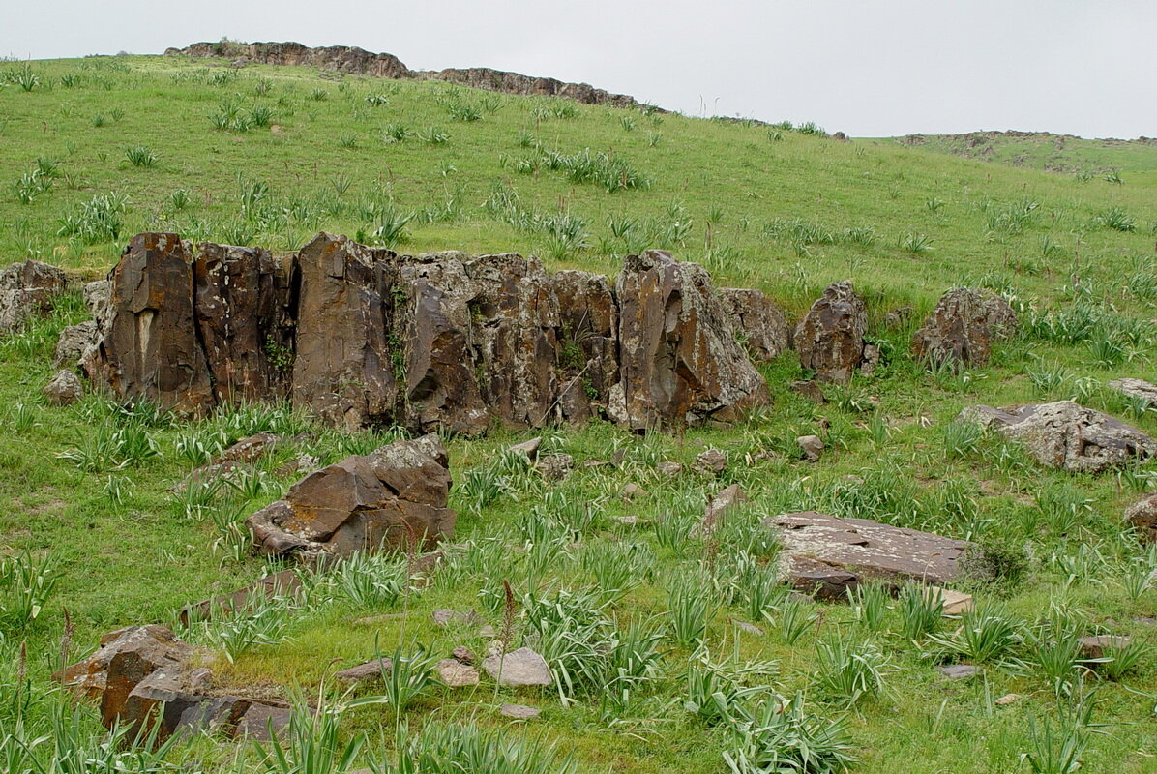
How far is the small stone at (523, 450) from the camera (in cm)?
1006.2
